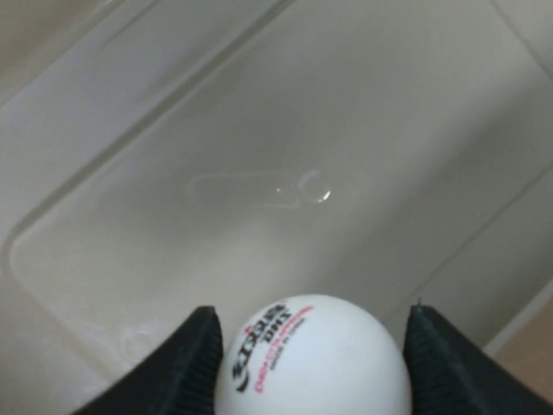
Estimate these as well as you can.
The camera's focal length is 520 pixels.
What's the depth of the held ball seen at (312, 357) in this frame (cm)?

8.9 cm.

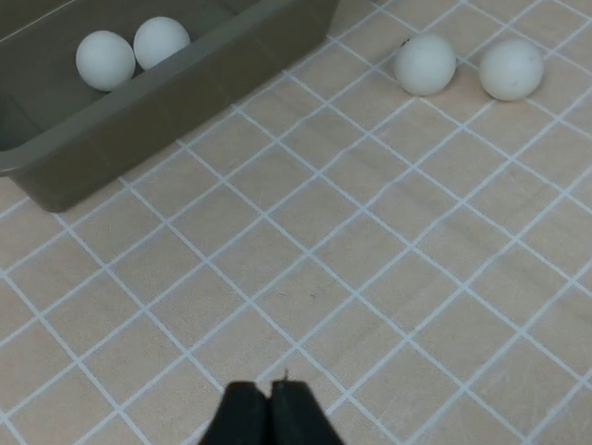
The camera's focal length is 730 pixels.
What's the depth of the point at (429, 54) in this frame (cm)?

48.8 cm.

